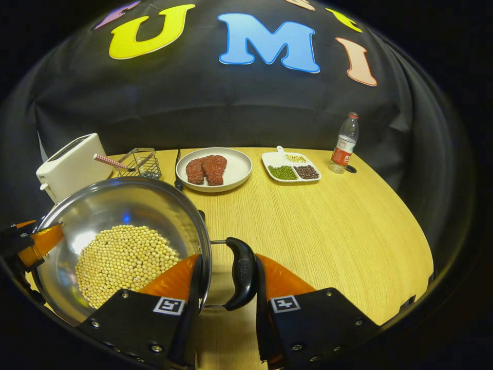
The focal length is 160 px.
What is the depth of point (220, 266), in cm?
24.3
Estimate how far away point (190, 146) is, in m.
0.602
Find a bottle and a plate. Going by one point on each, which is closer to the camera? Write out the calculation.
Bottle: pixel (349, 131), depth: about 36.3 cm
Plate: pixel (240, 163), depth: about 48.2 cm
Compare the depths: 36.3 < 48.2
Closer: bottle
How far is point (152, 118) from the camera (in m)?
0.517
